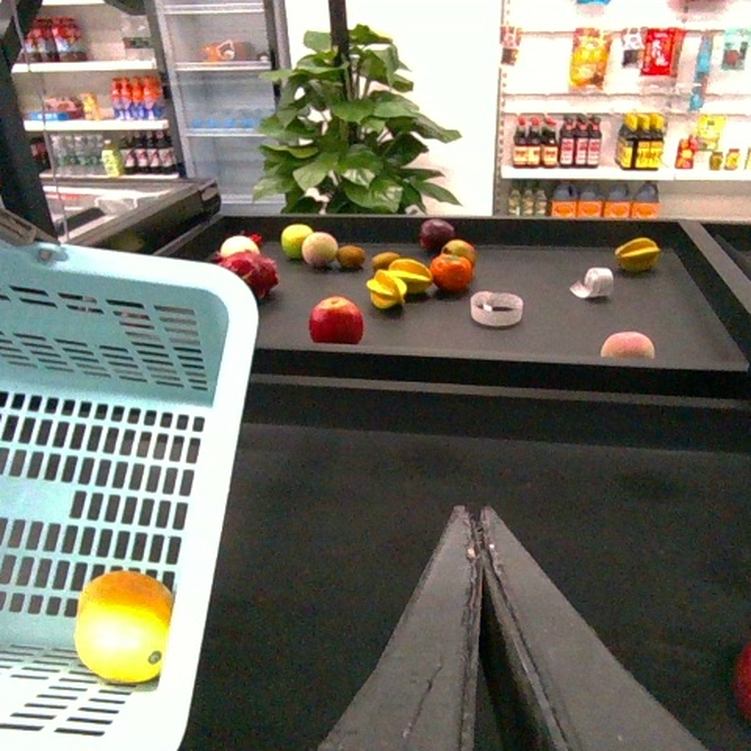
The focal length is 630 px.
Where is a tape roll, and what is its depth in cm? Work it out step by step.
Location: (492, 309)
Edges: (471, 309), (521, 309)
Apparent span = 521 - 471 = 50 px
True span ~ 9.2 cm
Distance from the camera = focal length * true span / apparent span = 630 * 9.2 / 50 = 115.9 cm
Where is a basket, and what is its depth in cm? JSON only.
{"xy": [79, 376], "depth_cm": 51.7}
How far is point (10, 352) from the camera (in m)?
0.486
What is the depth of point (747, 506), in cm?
71.0
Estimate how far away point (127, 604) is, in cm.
40.8
